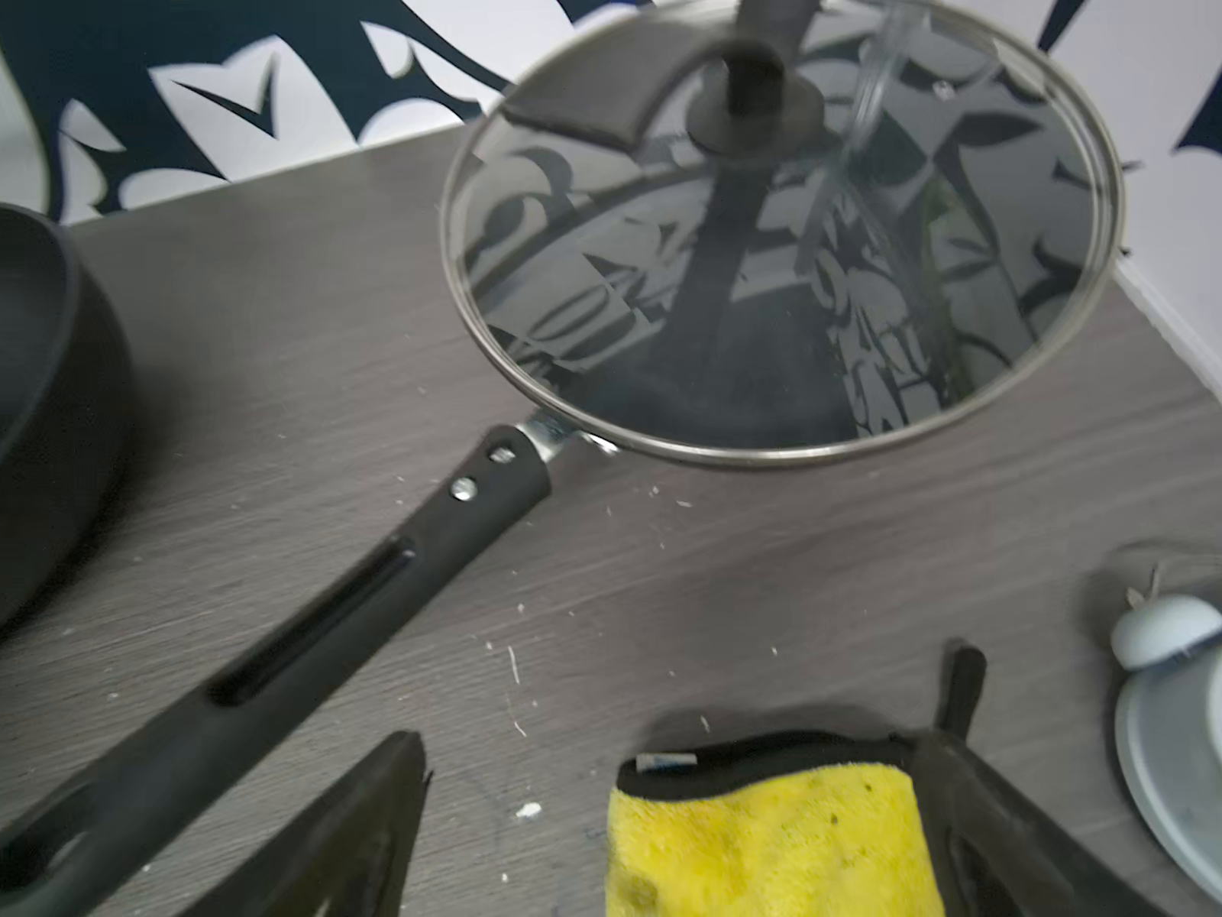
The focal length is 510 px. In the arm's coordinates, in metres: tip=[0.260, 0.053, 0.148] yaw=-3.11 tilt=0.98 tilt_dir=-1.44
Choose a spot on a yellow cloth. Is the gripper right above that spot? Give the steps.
Yellow cloth: pixel (769, 843)
Spot straight below the gripper: (731, 761)
Offset right in the picture ≈ 0.013 m
Offset up in the picture ≈ -0.024 m
Picture right, in the arm's axes = (cos(yaw), sin(yaw)) = (cos(-3.11), sin(-3.11)) = (-1.000, -0.032)
Picture up, in the arm's axes = (-sin(yaw), cos(yaw)) = (0.032, -1.000)
Move = offset right × picture right + offset up × picture up = 0.013 × (-1.000, -0.032) + (-0.024) × (0.032, -1.000) = (-0.014, 0.024) m
New position = tip + move = (0.260, 0.053) + (-0.014, 0.024) = (0.246, 0.077) m
Distance to move = √((-0.014)² + 0.024²) = 0.028 m
Lined up (within 0.02 m)? 0.028 ≥ 0.02, so no
